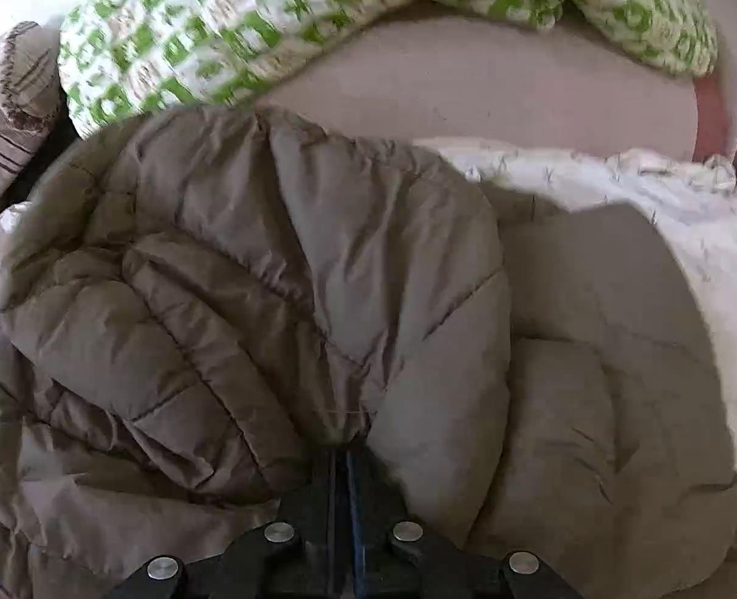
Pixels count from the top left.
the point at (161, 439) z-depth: 9.0 centimeters
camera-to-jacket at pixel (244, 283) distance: 11.7 centimeters
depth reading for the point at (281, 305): 11.8 centimeters
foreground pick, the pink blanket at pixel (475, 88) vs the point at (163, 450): the point at (163, 450)
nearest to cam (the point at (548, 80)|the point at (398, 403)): the point at (398, 403)
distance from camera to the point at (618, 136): 30.1 centimeters
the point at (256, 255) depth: 12.0 centimeters
